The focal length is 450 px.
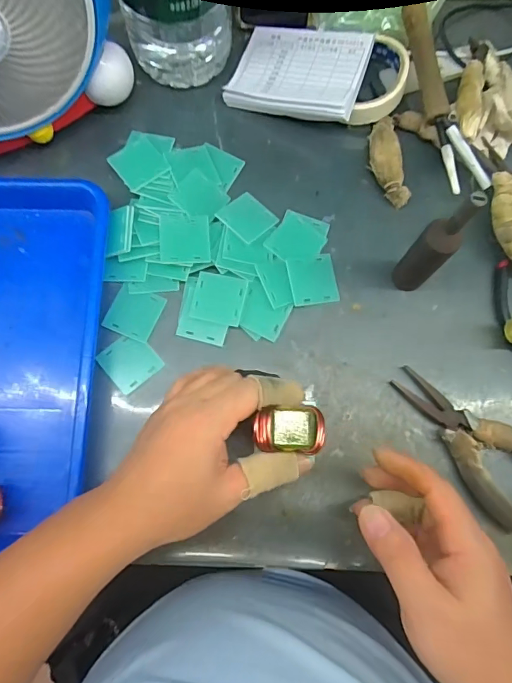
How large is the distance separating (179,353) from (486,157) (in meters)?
0.347

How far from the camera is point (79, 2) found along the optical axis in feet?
1.178

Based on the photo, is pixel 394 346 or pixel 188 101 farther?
pixel 188 101

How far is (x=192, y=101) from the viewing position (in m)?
0.472

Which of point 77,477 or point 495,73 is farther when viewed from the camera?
point 495,73

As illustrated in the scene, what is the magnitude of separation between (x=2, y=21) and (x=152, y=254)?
0.200m

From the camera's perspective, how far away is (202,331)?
0.411 meters

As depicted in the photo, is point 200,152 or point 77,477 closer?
point 77,477

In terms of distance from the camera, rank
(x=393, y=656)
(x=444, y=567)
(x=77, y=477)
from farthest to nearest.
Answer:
1. (x=77, y=477)
2. (x=393, y=656)
3. (x=444, y=567)

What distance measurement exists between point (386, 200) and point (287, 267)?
5.04 inches

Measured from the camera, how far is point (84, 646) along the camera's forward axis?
417 mm

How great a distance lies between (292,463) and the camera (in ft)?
1.027

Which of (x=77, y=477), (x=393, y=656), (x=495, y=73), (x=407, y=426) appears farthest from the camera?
(x=495, y=73)

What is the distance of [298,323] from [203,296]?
92 millimetres

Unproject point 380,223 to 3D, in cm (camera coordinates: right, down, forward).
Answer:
(12.5, -11.8, 44.7)

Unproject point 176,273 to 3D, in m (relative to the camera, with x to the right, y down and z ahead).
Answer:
(-0.074, -0.064, 0.419)

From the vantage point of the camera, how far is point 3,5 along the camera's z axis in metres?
0.338

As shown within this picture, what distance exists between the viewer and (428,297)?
42.8 cm

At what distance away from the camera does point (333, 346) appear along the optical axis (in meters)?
0.420

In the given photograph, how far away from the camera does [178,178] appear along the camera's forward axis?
0.438 meters

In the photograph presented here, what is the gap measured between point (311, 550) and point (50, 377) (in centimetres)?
27.3

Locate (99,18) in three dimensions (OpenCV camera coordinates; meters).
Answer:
(-0.132, -0.274, 0.379)

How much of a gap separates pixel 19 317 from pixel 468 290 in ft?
1.397
